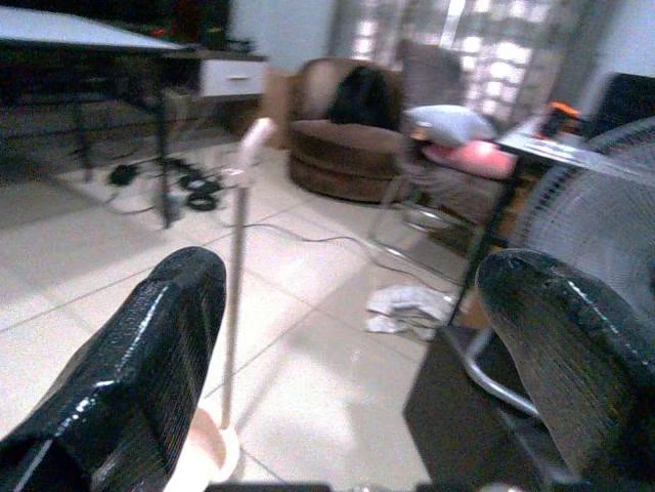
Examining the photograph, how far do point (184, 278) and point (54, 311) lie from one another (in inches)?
52.53

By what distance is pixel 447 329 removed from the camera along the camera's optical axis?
36.74 inches

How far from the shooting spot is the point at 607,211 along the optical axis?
0.660 meters

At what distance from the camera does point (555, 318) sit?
7.4 cm

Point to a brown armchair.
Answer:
[344, 133]

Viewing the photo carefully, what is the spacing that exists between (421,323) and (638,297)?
2.499 feet

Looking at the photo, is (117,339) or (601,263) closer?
(117,339)

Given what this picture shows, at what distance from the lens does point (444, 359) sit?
3.009ft

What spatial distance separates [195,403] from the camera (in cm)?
8.0

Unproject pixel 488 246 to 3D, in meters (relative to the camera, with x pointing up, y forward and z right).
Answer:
(-0.010, 1.033, 0.402)

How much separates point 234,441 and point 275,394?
0.729 feet

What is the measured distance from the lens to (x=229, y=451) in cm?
82.6

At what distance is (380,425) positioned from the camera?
3.378 ft

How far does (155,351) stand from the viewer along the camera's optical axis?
2.46 inches

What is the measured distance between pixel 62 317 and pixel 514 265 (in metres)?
1.337

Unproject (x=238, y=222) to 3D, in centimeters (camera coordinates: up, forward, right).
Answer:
(3.2, 68.5, -14.6)

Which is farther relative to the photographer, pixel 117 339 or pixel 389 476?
pixel 389 476
